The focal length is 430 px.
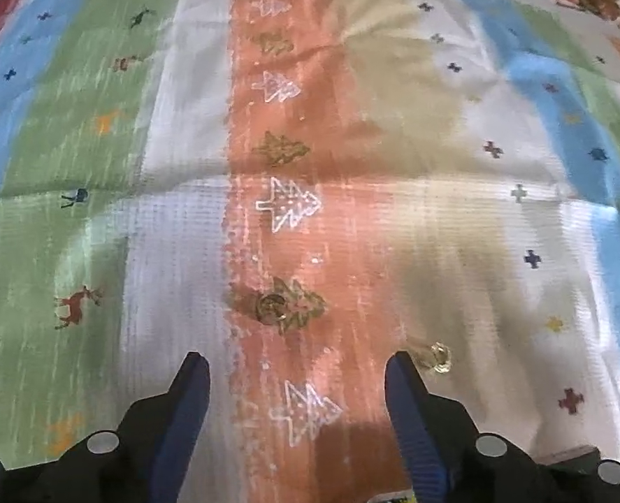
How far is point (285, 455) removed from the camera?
21.8 cm

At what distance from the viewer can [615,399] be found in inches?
9.85

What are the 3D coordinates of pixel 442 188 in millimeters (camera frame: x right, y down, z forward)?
(100, -47, 312)

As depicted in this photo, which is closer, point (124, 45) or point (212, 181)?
point (212, 181)

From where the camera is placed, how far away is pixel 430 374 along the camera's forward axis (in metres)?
0.258

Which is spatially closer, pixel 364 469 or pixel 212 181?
pixel 364 469

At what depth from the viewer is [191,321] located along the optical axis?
0.808 ft

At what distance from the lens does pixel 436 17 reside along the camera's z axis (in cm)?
45.3

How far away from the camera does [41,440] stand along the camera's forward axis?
19.4cm

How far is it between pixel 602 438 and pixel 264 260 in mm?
275

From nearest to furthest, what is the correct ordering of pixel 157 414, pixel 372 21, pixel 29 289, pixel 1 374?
1. pixel 157 414
2. pixel 1 374
3. pixel 29 289
4. pixel 372 21

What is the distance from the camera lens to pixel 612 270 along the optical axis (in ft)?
1.040

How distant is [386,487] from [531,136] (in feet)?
1.118

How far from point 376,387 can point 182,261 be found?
144 mm

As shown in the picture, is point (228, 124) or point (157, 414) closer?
point (157, 414)

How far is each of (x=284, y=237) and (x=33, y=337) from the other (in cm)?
17.8

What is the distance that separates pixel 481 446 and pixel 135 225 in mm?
246

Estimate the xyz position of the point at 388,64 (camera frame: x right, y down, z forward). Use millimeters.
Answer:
(79, -185, 393)

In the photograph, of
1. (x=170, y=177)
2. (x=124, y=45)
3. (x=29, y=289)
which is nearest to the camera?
(x=29, y=289)

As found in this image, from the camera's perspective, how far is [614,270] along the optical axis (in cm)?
31.7

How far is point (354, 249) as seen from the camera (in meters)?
0.292

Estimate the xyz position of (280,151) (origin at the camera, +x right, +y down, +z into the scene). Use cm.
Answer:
(-2.2, -7.7, 32.5)

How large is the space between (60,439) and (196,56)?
0.332 metres
